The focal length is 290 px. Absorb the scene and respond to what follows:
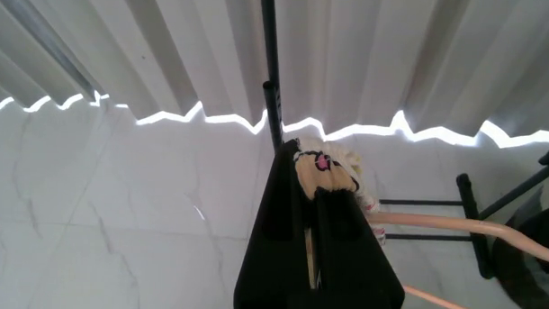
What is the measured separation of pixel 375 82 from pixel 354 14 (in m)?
0.311

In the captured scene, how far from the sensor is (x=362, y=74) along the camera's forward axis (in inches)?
43.59

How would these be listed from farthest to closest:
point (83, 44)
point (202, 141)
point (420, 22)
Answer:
point (202, 141), point (83, 44), point (420, 22)

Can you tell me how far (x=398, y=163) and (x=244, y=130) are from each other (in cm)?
69.3

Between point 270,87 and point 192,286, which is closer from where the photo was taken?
point 270,87

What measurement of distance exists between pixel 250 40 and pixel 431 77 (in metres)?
0.683

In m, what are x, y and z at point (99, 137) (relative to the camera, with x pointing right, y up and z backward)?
(-0.822, 0.080, -1.370)

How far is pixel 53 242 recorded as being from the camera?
1134 mm

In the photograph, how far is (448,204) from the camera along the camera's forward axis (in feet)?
3.745

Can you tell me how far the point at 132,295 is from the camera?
1.020 meters

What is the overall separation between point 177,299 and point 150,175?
0.525 m

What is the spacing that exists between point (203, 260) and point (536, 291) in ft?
3.408

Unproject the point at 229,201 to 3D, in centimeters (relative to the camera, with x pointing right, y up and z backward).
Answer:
(-18.5, -19.1, -119.1)

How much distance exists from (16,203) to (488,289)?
185.6 cm

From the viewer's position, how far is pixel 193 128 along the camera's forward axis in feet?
4.493

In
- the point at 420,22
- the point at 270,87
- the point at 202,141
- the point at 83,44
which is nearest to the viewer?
the point at 270,87

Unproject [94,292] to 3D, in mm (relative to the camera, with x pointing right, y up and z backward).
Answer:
(-638, -490, -1028)

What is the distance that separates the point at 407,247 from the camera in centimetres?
107.8

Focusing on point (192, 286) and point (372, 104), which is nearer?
point (192, 286)

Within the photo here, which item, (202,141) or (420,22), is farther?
(202,141)

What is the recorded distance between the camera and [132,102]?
1319 millimetres

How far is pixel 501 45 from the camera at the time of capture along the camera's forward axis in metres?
0.939

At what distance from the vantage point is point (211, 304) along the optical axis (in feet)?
3.279
